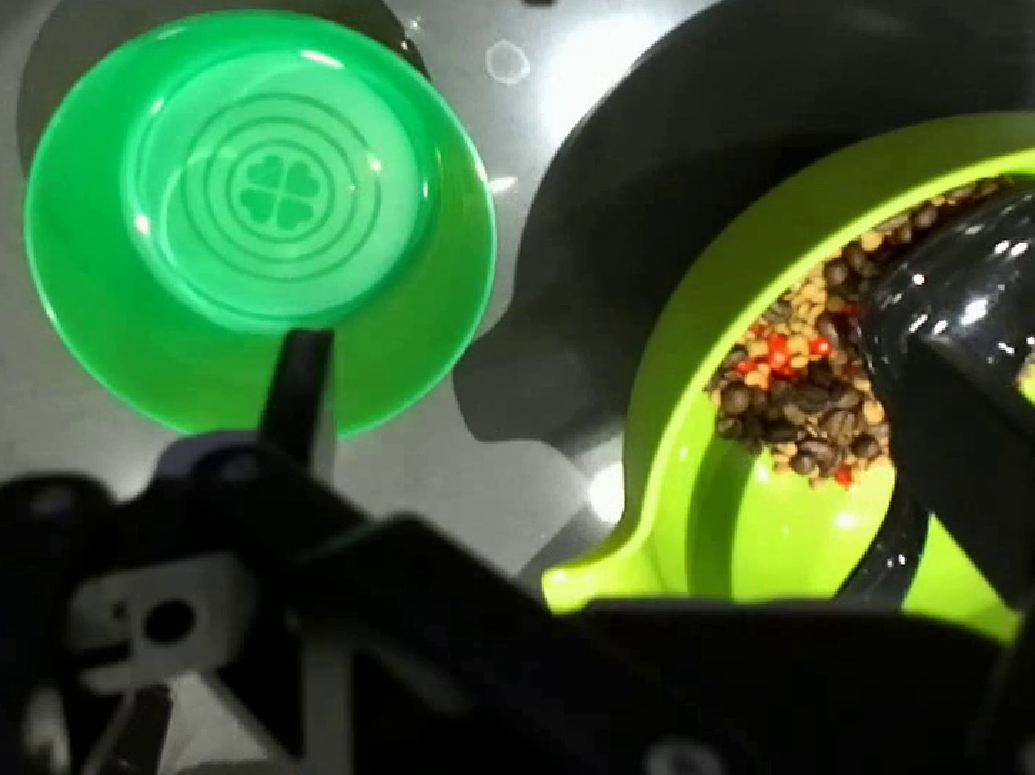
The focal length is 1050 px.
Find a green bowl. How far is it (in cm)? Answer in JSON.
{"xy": [259, 194], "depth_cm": 30.8}
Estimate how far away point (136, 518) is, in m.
0.113
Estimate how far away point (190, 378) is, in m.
0.302
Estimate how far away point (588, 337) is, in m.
0.336
